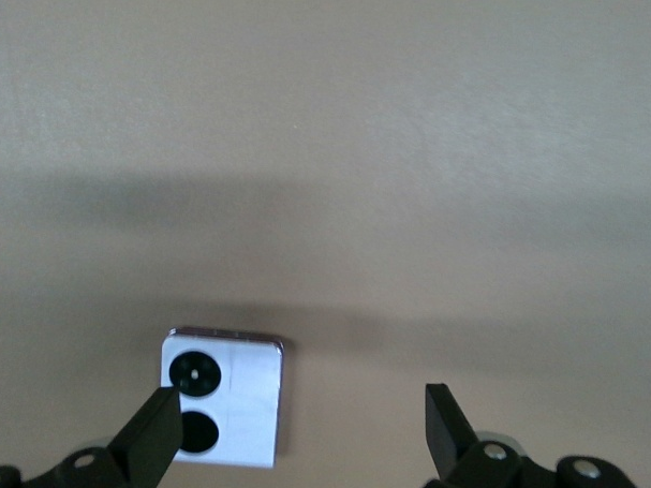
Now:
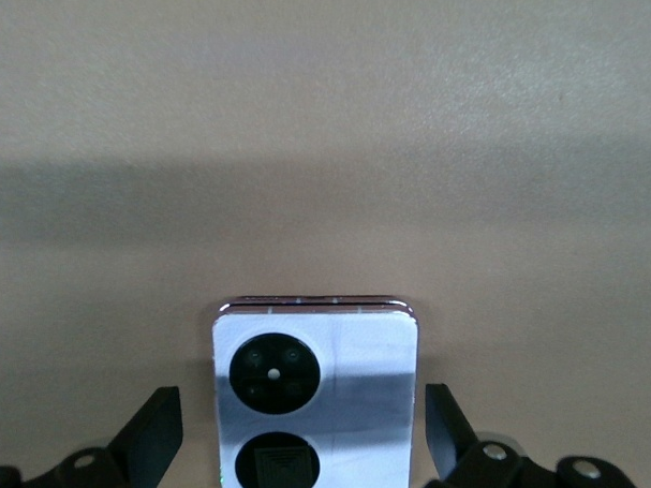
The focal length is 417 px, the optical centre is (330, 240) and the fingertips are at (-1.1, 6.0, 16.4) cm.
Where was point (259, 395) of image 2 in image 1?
[185, 386]
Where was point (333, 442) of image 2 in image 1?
[227, 420]
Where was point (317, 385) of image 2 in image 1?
[219, 383]
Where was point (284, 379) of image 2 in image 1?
[200, 378]
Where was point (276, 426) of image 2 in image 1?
[194, 406]
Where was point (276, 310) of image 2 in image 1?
[199, 338]
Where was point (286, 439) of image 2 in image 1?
[199, 416]
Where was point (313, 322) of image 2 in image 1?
[219, 347]
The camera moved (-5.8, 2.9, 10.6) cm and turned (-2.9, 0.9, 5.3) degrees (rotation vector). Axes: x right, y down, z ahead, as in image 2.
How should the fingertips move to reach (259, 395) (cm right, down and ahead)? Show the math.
In image 1: (185, 386)
Lens distortion: small
With the camera's turn undone = (185, 386) rotated by (2.9, -0.9, -5.3) degrees = (193, 376)
Shift in x = 193 - 259 = -66 px
Pixels from centre = 193 - 330 = -137 px
Depth = (focal length × move right - pixels from centre × move ahead) / shift = (417 × (-5.8) - (-137) × 10.6) / (-66) = (-2418.6 - (-1452.2)) / (-66) = -966.4 / (-66) = 14.6 cm
Right of the camera = (x - centre x) × depth / focal length = (259 - 330) × 14.6 / 417 = -2.5 cm
Down from the camera = (y - centre y) × depth / focal length = (395 - 240) × 14.6 / 417 = 5.4 cm
Offset = (right, down, depth) - fingertips = (-2.5, 5.4, 14.6) - (-1.1, 6.0, 16.4) = (-1.4, -0.6, -1.8) cm
Is that point where the fingertips would close? yes
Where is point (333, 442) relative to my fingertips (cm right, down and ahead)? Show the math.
In image 1: (227, 420)
Lens distortion: small
With the camera's turn undone = (227, 420) rotated by (2.9, -0.9, -5.3) degrees = (238, 405)
Shift in x = 238 - 333 = -95 px
Pixels from centre = 238 - 330 = -92 px
Depth = (focal length × move right - pixels from centre × move ahead) / shift = (417 × (-5.8) - (-92) × 10.6) / (-95) = (-2418.6 - (-975.2)) / (-95) = -1443.4 / (-95) = 15.2 cm
Right of the camera = (x - centre x) × depth / focal length = (333 - 330) × 15.2 / 417 = 0.1 cm
Down from the camera = (y - centre y) × depth / focal length = (442 - 240) × 15.2 / 417 = 7.4 cm
Offset = (right, down, depth) - fingertips = (0.1, 7.4, 15.2) - (-1.1, 6.0, 16.4) = (1.2, 1.4, -1.2) cm
Is that point where the fingertips would close? maybe
